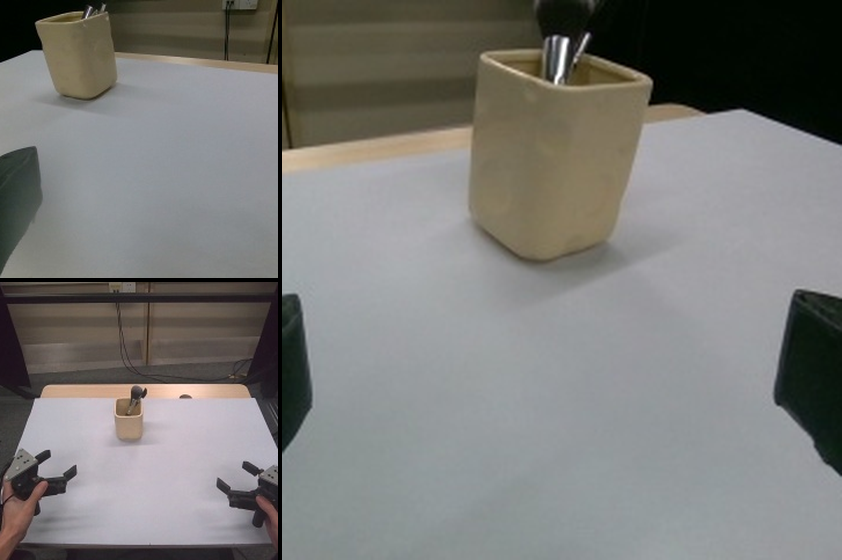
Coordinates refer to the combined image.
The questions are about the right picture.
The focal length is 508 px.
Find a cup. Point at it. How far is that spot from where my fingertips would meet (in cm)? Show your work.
Where the fingertips would meet: pixel (536, 312), depth ≈ 11.4 cm
Cup: pixel (558, 150), depth ≈ 26.6 cm
Forward = object depth - fingertip depth = 26.6 - 11.4 = 15.2 cm
Right of the fingertips ≈ 2.5 cm
Down from the fingertips ≈ -7.6 cm
Total distance = √(forward² + right² + down²) = √(15.2² + 2.5² + (-7.6)²) = 17.2 cm
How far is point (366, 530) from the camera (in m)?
0.171
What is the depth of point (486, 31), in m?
1.627
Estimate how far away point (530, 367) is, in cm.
24.2
